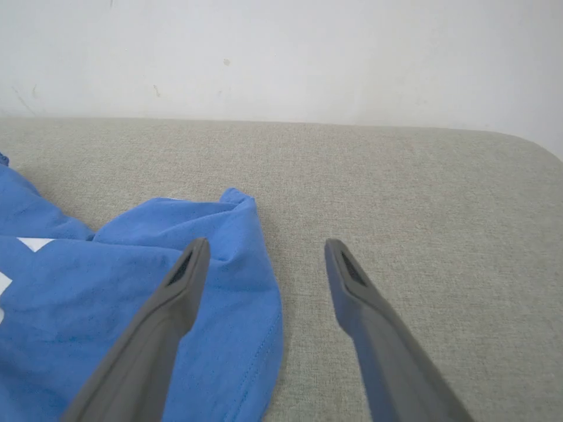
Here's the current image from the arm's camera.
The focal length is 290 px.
> So how far away from us is the blue hem at (247, 304) in this picture? A rough figure will do. Answer in a sentence.
The distance between the camera and the blue hem at (247, 304) comes out to 179 mm.
> Does the camera see the point at (221, 82) from a shorter distance than the point at (550, 317)? (yes/no)
no
> I want the one farther from the camera, the point at (180, 223) or the point at (404, 146). Answer in a sentence.
Between the point at (180, 223) and the point at (404, 146), the one lying at greater depth is the point at (404, 146).
> Which is at a greater distance from the camera, the point at (221, 192) or the point at (197, 84)? Answer in a sentence.
As for the point at (221, 192) and the point at (197, 84), the farther away is the point at (197, 84).
